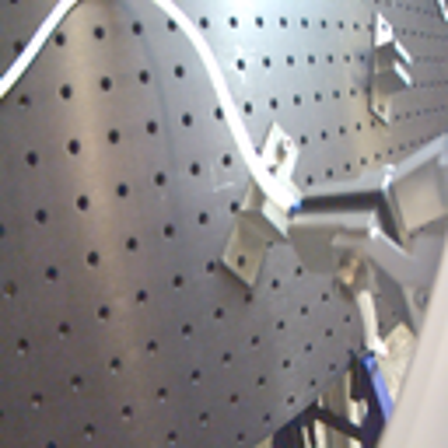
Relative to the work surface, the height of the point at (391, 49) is 2.1cm.
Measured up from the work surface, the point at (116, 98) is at 0.0cm.
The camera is 20.9cm above the work surface.
